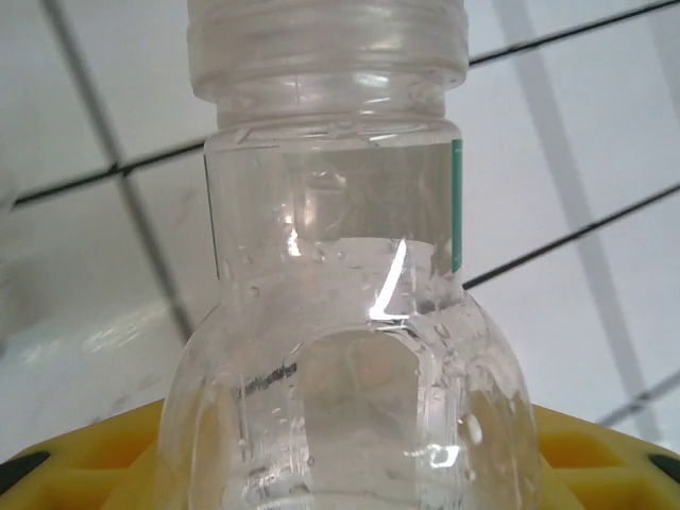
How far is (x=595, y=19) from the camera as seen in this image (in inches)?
8.73

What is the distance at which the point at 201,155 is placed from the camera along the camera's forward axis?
170mm

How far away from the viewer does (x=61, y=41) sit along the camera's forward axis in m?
0.158

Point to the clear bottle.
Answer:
(332, 288)

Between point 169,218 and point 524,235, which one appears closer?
point 169,218

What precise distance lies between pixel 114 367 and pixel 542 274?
20.0 cm

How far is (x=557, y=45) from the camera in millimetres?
215

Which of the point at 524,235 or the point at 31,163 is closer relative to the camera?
the point at 31,163

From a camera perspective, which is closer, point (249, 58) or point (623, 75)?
point (249, 58)

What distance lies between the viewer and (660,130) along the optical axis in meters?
0.233

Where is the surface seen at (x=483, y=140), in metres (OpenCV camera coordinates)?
(0.071, -0.057, 0.204)

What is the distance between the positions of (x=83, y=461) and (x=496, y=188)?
0.195 m

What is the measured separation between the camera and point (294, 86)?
3.19 inches

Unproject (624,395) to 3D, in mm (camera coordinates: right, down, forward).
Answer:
(155, 75, 225)

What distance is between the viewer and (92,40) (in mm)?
161

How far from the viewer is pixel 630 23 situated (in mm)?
228

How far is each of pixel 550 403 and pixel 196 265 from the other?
0.186 metres

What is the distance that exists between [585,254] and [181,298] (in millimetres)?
200
